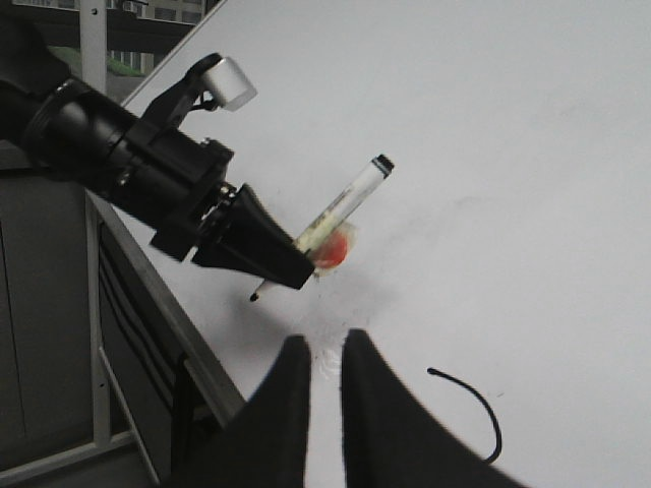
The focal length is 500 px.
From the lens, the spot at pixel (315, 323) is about 423 millimeters away.
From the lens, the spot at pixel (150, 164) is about 293 millimeters away.
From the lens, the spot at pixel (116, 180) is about 293 millimeters away.
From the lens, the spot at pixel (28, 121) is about 279 millimeters away.
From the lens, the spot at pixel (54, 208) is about 936 millimeters away.
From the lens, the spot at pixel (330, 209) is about 335 millimeters away.
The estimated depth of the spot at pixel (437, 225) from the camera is 414 millimeters.
